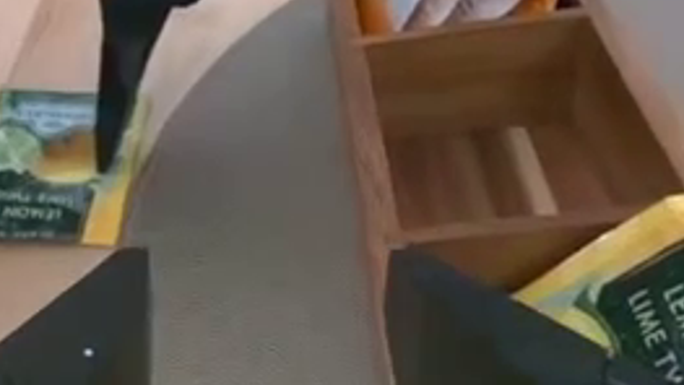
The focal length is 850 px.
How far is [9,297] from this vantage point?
253mm

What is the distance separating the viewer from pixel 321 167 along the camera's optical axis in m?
0.285

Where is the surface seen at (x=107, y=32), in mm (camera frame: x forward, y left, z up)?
(260, 75, 51)

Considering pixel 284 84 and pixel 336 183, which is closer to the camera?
pixel 336 183

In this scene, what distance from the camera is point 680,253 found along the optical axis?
0.179 meters

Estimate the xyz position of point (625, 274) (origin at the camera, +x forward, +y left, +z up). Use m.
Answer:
(0.186, -0.057, -0.016)

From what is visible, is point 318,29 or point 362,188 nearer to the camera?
point 362,188

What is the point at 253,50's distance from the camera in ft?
1.096

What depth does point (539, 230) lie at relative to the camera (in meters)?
0.197

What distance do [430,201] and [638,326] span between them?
9.2cm

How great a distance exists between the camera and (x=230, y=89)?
1.043ft

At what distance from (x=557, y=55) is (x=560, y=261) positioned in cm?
8.0

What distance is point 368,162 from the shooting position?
214mm

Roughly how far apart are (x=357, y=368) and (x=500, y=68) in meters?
0.099

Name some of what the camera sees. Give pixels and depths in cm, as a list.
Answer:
- tray (518, 123): 27.8 cm

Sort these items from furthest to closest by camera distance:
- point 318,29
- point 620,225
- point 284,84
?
point 318,29
point 284,84
point 620,225

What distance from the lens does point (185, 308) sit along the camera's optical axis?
0.811ft
